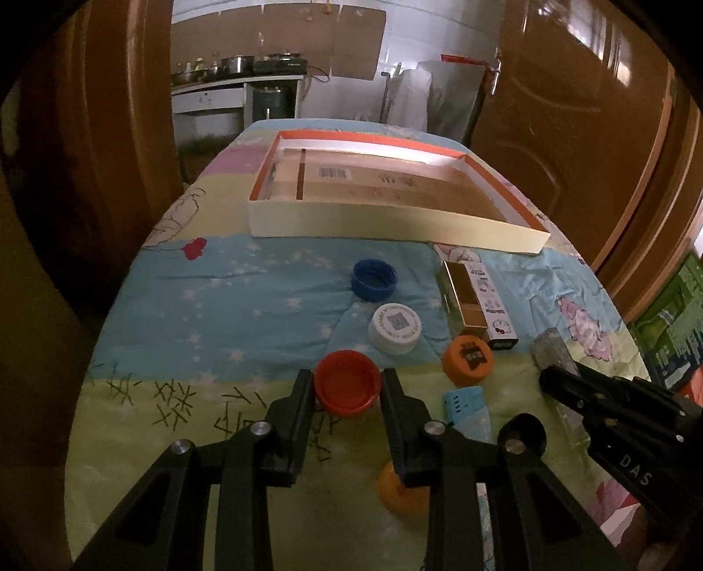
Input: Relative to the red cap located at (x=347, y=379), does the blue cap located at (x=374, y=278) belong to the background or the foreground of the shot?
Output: the background
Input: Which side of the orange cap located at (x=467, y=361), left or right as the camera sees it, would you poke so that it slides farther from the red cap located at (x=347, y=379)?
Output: left
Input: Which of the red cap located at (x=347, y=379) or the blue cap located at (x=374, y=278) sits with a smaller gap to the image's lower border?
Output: the red cap
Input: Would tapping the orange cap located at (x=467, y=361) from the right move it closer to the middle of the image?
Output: yes
